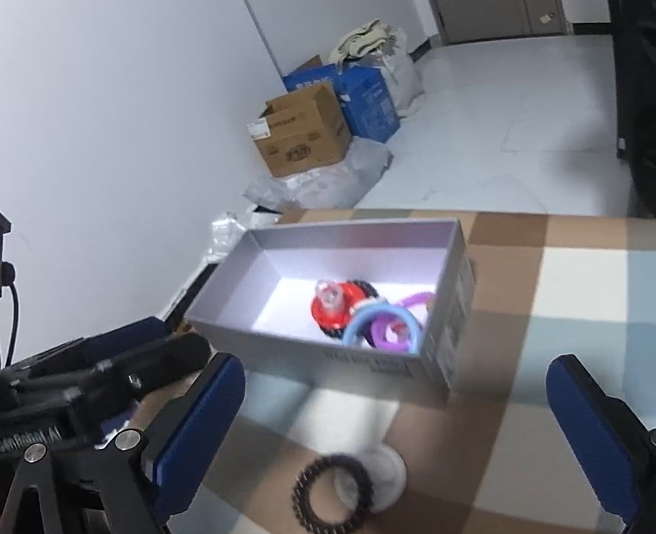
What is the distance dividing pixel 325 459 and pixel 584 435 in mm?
163

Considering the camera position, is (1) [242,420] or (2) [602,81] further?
(2) [602,81]

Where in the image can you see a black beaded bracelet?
(333, 497)

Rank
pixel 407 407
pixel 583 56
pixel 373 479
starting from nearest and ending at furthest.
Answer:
pixel 373 479
pixel 407 407
pixel 583 56

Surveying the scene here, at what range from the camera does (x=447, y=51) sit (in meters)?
2.017

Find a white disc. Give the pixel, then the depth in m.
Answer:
(387,475), 0.185 m

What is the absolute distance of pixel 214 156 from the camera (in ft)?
3.757

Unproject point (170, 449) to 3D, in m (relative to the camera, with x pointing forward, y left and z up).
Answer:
(0.072, 0.036, -0.039)

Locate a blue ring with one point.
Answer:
(381, 323)

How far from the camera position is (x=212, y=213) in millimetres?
1172

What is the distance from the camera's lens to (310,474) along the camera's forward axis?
0.660 feet

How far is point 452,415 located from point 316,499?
0.307ft

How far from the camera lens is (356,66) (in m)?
1.338

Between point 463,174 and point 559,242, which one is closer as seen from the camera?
point 559,242

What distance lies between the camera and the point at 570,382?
0.081m

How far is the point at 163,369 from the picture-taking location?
14.1 centimetres

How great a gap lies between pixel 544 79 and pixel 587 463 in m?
1.730

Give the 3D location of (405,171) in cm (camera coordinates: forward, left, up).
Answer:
(120.5, -25.0, 31.4)

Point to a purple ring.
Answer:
(415, 300)

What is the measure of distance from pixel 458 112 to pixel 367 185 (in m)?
0.559

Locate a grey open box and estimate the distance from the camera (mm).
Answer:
[294, 345], 209 mm

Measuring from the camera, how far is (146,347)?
5.71 inches
